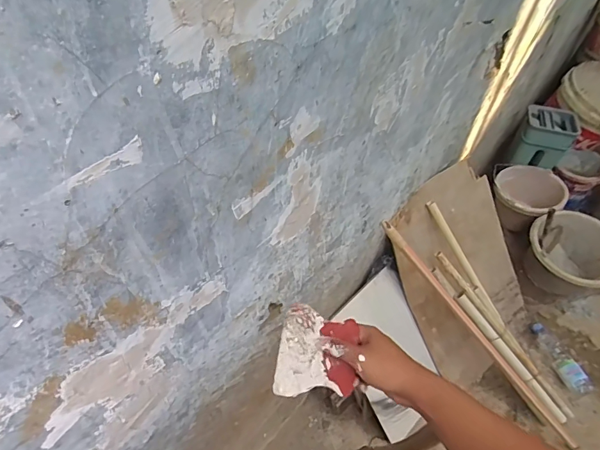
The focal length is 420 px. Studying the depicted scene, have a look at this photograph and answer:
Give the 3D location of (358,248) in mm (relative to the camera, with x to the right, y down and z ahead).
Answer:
(137, 56, 1014)

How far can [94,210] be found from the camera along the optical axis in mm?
314

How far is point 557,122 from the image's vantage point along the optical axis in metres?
1.849

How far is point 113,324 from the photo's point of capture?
0.411m

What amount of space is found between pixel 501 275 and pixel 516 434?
1.180 meters

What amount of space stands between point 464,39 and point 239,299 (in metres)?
0.621

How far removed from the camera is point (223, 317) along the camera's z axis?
0.611 meters

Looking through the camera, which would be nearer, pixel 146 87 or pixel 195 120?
pixel 146 87

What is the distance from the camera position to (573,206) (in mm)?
1955

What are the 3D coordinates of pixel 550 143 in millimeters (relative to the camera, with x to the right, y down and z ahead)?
(1013, -333, 1793)

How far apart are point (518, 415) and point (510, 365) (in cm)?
25.4

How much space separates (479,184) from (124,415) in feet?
3.873

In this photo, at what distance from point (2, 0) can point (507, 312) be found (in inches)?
64.50

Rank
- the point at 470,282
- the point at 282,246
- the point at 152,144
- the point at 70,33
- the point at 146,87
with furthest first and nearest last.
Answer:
the point at 470,282 > the point at 282,246 > the point at 152,144 > the point at 146,87 > the point at 70,33

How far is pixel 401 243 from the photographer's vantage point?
1.037 m

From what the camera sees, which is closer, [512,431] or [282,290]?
[512,431]

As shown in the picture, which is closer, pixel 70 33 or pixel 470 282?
pixel 70 33

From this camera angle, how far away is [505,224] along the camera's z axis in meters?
1.845

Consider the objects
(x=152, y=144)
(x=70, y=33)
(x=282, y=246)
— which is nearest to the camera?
(x=70, y=33)

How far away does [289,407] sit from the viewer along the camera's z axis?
1252 millimetres

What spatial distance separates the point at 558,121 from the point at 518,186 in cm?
32.8

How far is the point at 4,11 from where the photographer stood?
19.9 cm

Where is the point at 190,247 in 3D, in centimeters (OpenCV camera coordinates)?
(-12.0, 2.4, 44.9)
